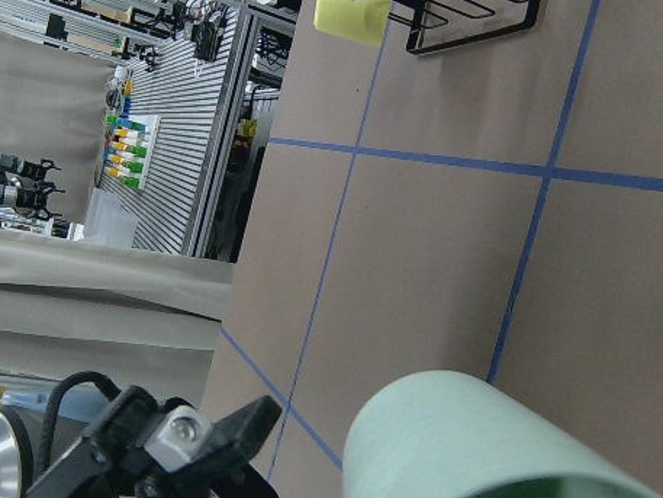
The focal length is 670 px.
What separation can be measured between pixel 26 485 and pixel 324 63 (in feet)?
2.644

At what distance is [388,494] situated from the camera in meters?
0.187

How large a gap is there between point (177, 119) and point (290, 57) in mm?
1112

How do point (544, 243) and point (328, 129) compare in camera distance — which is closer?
point (544, 243)

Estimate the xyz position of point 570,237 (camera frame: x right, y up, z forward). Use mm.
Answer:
(207, 10, 593)

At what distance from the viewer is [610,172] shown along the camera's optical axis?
568 millimetres

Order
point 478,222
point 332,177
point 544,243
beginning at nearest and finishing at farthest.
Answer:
point 544,243, point 478,222, point 332,177

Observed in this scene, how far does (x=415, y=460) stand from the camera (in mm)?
191

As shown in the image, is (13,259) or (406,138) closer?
(406,138)

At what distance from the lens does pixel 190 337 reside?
1862 millimetres

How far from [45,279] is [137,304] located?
0.833ft

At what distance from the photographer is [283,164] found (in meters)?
1.245

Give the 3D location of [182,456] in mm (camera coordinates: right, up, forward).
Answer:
(-74, -102, 330)

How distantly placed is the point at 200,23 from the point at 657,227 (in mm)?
1929

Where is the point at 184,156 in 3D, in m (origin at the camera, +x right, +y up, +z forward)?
(-0.471, 0.298, 2.121)

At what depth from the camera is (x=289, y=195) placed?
1194 millimetres

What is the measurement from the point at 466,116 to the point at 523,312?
24.7 centimetres

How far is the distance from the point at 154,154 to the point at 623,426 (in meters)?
2.311

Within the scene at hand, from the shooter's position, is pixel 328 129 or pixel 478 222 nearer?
pixel 478 222

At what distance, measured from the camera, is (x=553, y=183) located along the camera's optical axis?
2.044ft

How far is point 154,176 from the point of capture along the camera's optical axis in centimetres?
250.4

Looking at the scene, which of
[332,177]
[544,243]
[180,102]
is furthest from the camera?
[180,102]

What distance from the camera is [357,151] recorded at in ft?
3.240
